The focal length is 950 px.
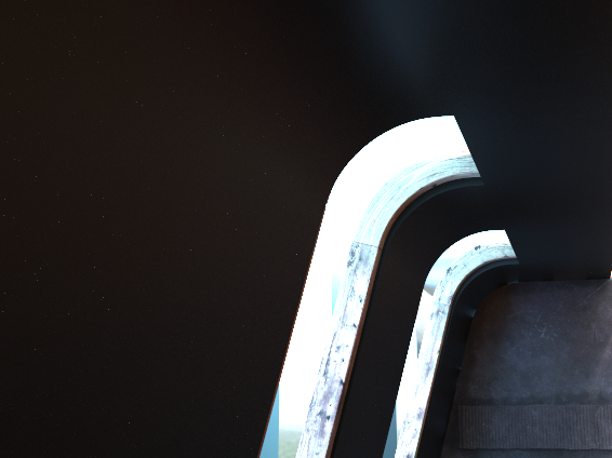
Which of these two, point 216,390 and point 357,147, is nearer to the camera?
point 216,390

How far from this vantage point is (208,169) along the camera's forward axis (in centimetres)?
332

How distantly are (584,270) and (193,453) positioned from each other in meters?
6.67

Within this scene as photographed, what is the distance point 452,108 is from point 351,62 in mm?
857

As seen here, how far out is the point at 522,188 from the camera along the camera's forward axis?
238 inches

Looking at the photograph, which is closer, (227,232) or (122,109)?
(122,109)

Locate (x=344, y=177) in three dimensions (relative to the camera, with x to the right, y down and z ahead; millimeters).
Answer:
(324, -435, 7962)

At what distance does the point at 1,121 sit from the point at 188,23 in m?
0.83

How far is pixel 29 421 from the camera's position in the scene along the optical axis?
104 inches

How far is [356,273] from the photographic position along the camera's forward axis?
19.6 feet

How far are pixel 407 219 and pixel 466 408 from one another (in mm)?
4906

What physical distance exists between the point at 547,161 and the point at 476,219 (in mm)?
1647

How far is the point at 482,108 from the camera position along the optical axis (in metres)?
4.45

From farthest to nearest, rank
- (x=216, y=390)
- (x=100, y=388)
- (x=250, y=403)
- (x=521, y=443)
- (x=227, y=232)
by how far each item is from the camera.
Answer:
1. (x=521, y=443)
2. (x=250, y=403)
3. (x=216, y=390)
4. (x=227, y=232)
5. (x=100, y=388)

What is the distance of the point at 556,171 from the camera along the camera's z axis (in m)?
5.60

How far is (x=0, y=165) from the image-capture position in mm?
2259

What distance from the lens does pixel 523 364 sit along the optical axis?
1039 centimetres

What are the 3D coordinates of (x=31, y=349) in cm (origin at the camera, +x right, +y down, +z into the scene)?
(-72, 31, 257)

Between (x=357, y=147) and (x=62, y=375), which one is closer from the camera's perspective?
(x=62, y=375)

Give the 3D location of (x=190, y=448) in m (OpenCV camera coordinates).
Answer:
(-0.44, 0.84, 3.74)

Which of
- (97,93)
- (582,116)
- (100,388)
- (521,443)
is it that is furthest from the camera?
(521,443)

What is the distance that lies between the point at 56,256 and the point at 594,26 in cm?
214

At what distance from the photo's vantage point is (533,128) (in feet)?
15.6
